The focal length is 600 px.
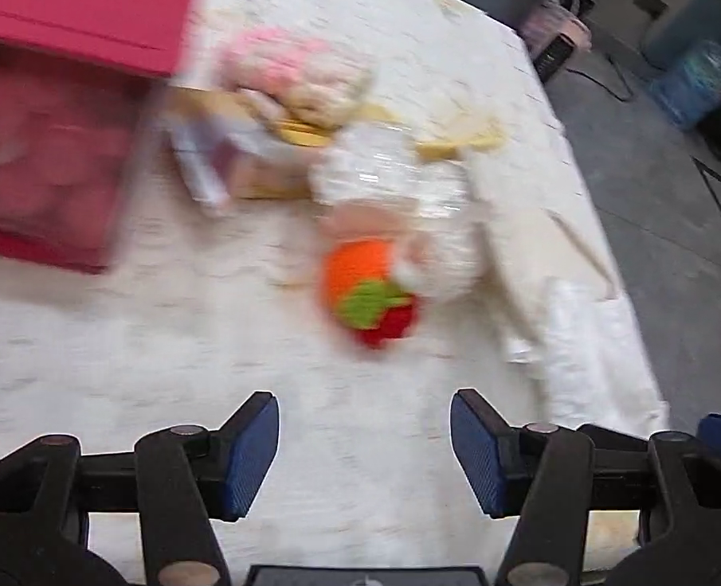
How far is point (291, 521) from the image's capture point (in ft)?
0.747

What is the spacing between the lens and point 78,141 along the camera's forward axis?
17.4cm

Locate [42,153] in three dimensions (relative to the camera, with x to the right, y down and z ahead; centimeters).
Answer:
(-10.6, -4.6, 17.5)

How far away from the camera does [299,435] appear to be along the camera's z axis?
0.248m

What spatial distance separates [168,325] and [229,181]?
0.245 feet

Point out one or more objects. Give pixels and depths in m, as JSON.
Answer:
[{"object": "pink plush", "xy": [283, 70], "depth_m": 0.309}, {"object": "cream fluffy mat", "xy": [86, 367], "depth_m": 0.216}, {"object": "red box", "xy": [30, 50], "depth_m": 0.141}]

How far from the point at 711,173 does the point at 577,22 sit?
1168 millimetres

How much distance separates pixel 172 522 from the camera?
73 mm

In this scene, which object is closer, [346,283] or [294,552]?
[294,552]

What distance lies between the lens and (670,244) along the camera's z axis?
1.524 m

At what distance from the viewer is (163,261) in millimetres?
256

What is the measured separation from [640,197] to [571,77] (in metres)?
0.500

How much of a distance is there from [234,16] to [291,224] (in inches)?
7.18

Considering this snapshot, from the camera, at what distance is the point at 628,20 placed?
2.096 meters

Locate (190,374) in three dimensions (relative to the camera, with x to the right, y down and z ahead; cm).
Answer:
(-7.0, 3.4, 23.8)

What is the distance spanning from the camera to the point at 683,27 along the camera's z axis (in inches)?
82.51

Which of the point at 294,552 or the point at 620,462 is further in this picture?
the point at 294,552
